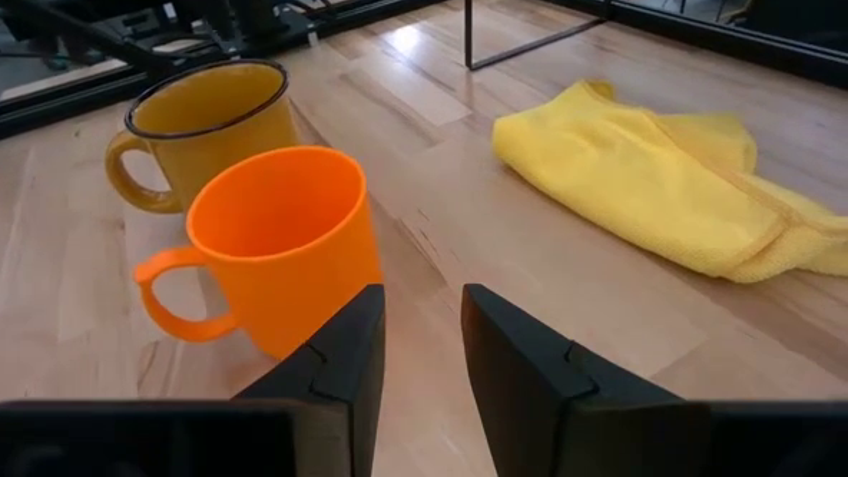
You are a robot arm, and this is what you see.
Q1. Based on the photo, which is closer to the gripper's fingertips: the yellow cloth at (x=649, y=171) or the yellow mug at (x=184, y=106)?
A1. The yellow cloth

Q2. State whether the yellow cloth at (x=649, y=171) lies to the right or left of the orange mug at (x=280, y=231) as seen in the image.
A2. Right

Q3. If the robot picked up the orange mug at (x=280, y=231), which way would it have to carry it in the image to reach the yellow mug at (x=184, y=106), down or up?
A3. Up

